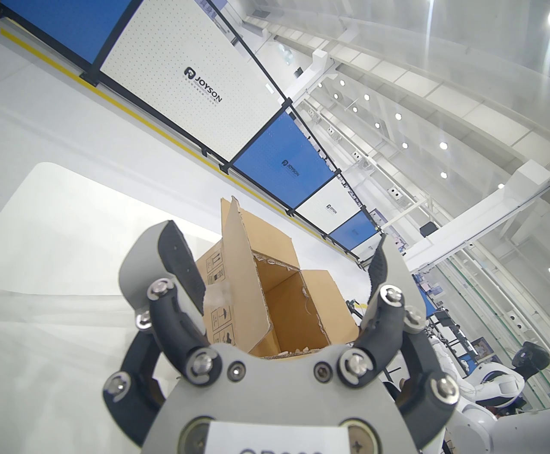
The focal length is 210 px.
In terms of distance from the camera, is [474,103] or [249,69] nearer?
[249,69]

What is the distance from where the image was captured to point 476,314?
5.635 m

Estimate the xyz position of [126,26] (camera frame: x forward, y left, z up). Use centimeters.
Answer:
(151.6, 125.9, 164.5)

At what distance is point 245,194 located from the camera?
8.952ft

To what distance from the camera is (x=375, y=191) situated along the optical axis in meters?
6.606

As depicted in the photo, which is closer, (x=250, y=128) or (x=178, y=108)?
(x=178, y=108)

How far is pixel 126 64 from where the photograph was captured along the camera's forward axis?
5.569 feet

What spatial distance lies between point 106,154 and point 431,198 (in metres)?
7.479

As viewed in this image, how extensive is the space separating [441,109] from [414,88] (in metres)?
0.850

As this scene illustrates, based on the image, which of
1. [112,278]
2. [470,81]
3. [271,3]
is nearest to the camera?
[112,278]

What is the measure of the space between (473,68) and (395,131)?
2.681 meters

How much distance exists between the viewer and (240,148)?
2.566 metres

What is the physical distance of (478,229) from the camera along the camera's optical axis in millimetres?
4353

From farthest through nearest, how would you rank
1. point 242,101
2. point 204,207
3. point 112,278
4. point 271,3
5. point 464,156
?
1. point 271,3
2. point 464,156
3. point 242,101
4. point 204,207
5. point 112,278

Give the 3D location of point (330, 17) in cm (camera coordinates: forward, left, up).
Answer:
(538.7, -141.5, 590.4)

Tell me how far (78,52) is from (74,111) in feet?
2.339

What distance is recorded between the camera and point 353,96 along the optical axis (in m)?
6.677

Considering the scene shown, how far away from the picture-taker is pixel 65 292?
30.3 centimetres

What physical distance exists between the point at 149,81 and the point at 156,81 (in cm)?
5.6

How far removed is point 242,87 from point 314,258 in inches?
98.18

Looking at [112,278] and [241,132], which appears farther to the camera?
[241,132]

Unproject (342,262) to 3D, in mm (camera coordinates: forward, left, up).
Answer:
(4473, -1384, -762)

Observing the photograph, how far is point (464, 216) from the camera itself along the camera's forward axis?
4612 millimetres
